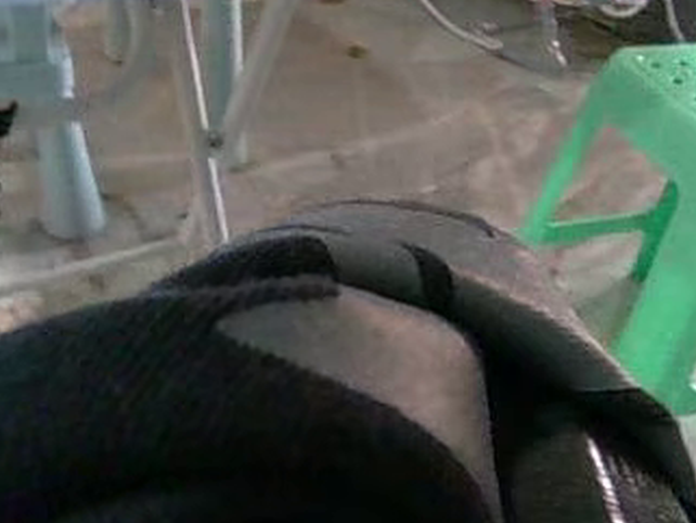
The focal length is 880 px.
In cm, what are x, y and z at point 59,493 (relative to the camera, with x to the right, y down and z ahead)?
(-2.2, 1.7, 6.6)

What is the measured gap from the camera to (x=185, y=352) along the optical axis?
0.072m

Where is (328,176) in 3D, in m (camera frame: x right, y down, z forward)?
(-0.033, -0.138, 1.416)

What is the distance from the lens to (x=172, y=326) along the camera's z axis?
0.241 feet

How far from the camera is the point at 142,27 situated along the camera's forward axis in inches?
31.98

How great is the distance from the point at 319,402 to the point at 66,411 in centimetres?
2.0

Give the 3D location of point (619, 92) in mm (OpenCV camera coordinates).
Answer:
(305, -191, 989)

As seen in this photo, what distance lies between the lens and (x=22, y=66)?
1.072 meters

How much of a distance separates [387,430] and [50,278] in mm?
1077

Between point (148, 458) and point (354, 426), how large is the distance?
16 millimetres

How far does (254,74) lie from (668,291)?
1.639 feet

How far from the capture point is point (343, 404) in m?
0.073

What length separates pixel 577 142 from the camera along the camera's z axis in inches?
41.33

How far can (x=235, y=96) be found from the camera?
816 mm

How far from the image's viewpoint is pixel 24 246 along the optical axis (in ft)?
3.921

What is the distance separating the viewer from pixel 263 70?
30.71 inches
